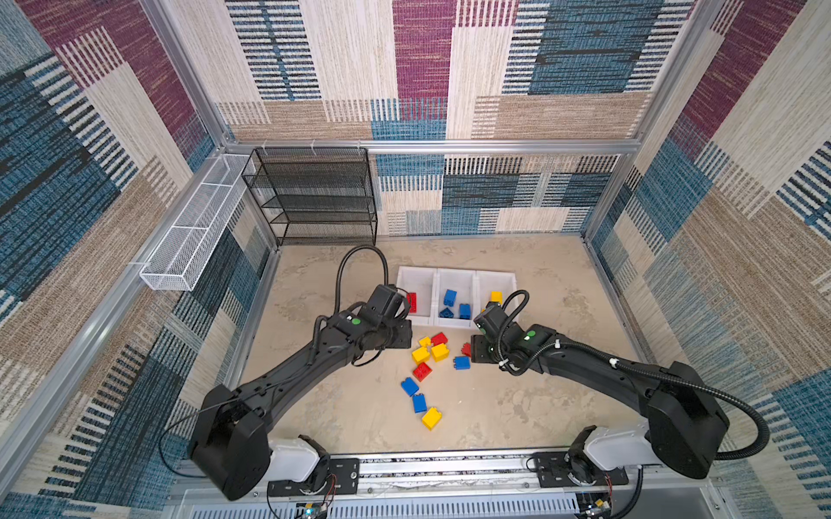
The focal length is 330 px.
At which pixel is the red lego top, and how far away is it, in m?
(440, 338), 0.952 m
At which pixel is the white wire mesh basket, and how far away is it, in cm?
(179, 263), 71.2 cm
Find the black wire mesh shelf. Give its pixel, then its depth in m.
(304, 196), 1.113 m
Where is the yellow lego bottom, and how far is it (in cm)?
(432, 417), 81.0 cm
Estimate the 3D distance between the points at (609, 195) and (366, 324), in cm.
96.1
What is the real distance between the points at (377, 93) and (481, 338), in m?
0.678
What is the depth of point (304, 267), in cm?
114.9
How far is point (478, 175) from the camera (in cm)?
107.7
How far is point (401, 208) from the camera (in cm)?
117.0
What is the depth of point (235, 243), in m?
1.020
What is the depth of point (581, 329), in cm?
99.1
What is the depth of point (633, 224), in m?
1.010
